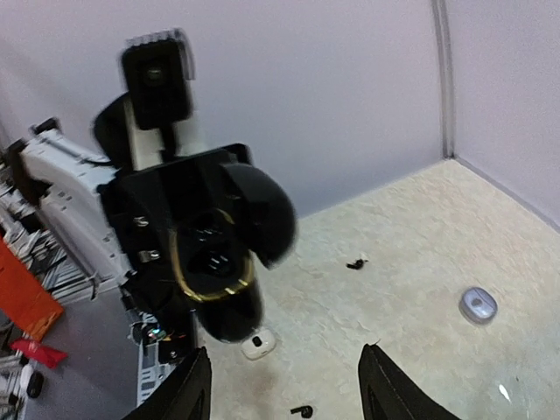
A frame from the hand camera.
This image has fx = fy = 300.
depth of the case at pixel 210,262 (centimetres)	8
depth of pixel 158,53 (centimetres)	14
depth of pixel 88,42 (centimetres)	42
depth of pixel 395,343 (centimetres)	38
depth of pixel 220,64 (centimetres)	52
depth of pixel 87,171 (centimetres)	30
